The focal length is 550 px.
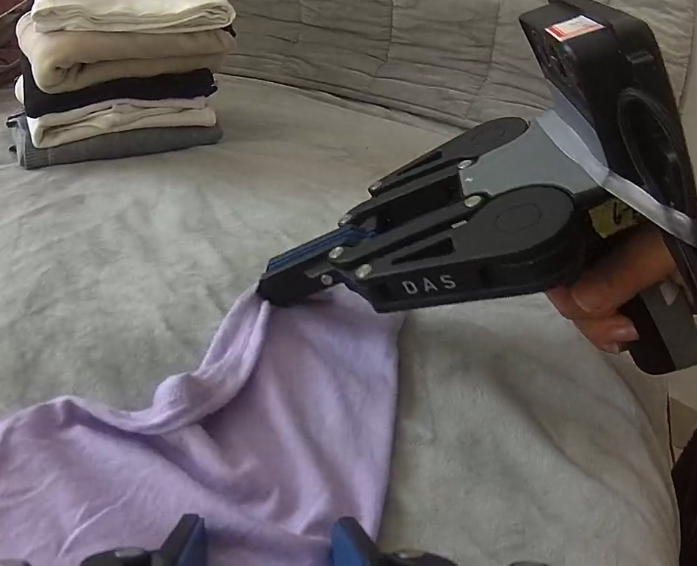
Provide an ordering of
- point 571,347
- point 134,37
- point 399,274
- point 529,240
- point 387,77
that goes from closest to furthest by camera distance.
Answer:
point 529,240, point 399,274, point 571,347, point 134,37, point 387,77

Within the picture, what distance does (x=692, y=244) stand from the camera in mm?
153

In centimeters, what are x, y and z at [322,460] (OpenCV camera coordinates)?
(-0.8, 6.0, 18.1)

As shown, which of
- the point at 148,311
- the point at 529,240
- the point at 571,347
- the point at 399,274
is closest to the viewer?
the point at 529,240

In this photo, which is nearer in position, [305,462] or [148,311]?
[305,462]

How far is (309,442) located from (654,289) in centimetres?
16.0

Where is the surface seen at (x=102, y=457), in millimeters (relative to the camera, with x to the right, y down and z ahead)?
(-81, 56, 161)

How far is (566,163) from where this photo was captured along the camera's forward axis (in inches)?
7.58

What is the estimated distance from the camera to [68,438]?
16.5 centimetres

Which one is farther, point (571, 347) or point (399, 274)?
point (571, 347)

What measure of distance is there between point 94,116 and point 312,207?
0.222 metres

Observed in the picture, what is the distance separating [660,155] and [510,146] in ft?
0.267

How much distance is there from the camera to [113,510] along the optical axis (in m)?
0.144

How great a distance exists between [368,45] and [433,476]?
0.676 meters

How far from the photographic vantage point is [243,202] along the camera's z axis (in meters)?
0.392

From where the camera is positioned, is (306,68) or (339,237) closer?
(339,237)

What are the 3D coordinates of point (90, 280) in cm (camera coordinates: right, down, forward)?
(-13.2, -0.5, 26.3)

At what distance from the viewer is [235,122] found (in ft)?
1.989

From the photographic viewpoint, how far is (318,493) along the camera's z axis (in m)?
0.167

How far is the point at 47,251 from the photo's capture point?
0.289m

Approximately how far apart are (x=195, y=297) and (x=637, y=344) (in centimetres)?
21.1

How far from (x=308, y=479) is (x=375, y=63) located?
672mm

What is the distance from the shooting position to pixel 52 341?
21.1cm
